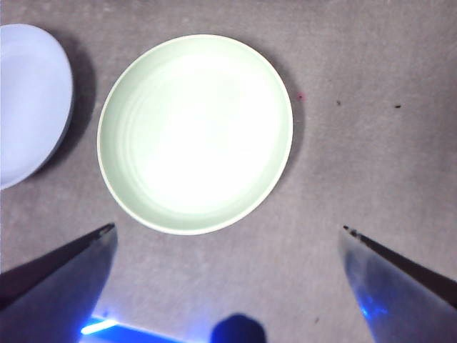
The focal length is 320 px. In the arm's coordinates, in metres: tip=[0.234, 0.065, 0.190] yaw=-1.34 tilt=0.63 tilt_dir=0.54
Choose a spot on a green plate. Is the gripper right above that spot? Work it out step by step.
Green plate: pixel (194, 138)
Where the gripper would land: (272, 240)
Offset right in the picture ≈ -0.080 m
Offset up in the picture ≈ 0.104 m
Picture right, in the arm's axes = (cos(yaw), sin(yaw)) = (cos(-1.34), sin(-1.34)) = (0.229, -0.973)
Picture up, in the arm's axes = (-sin(yaw), cos(yaw)) = (0.973, 0.229)
Move = offset right * picture right + offset up * picture up = -0.080 * (0.229, -0.973) + 0.104 * (0.973, 0.229) = (0.083, 0.102) m
Goal = tip + move = (0.234, 0.065) + (0.083, 0.102) = (0.317, 0.167) m
Length of the move = sqrt(0.083^2 + 0.102^2) = 0.132 m
Lined up (within 0.02 m)? 0.132 >= 0.02, so no
